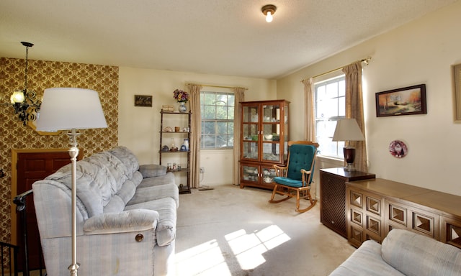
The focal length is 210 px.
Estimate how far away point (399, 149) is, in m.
2.549
